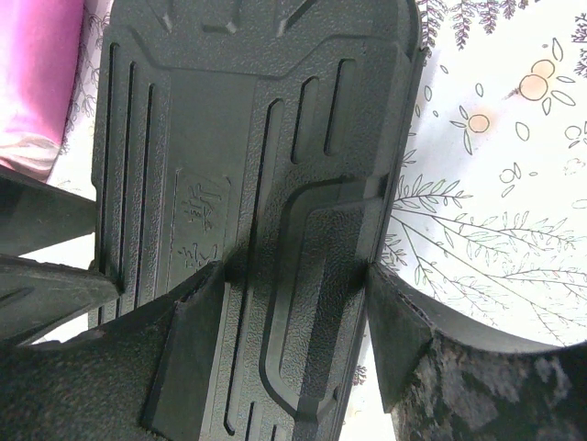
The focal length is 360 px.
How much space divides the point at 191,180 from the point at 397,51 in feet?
0.303

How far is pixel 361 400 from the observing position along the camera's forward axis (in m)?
0.202

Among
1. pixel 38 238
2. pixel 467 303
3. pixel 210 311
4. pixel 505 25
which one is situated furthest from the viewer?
pixel 38 238

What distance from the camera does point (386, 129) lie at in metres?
0.117

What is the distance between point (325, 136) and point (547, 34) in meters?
0.106

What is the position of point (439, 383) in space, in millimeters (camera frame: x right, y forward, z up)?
(27, 67, -30)

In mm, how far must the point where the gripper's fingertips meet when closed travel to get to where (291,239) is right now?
22

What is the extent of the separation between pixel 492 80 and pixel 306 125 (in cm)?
9.2

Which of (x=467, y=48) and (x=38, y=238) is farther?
(x=38, y=238)

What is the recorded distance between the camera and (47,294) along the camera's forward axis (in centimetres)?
15.8

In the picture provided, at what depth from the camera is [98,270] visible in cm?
18.4

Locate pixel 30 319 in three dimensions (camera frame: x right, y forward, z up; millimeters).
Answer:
(-120, 161, -43)

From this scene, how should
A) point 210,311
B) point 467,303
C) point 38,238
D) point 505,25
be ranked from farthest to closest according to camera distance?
point 38,238
point 467,303
point 505,25
point 210,311

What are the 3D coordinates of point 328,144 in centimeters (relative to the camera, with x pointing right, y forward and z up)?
(1.1, 12.1, 2.7)

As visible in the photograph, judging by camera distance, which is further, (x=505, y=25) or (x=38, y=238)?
(x=38, y=238)

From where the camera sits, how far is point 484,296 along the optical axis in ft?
0.552

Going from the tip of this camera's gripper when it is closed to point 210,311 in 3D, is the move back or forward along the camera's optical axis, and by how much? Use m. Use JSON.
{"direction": "back", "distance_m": 0.032}

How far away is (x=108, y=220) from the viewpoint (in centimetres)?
17.5

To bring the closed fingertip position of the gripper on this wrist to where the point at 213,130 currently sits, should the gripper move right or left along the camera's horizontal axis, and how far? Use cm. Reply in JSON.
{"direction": "left", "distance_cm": 3.2}

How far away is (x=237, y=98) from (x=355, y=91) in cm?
4.5

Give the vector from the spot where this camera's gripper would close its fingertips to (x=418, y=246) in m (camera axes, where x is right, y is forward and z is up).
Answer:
(0.061, 0.028, 0.008)

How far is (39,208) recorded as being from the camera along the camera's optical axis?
21.2cm

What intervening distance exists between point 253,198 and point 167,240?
0.051 m

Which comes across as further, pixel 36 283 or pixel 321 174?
pixel 36 283

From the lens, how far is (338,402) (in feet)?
0.494

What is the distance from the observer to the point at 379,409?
0.198 meters

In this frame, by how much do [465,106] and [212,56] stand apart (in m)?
0.111
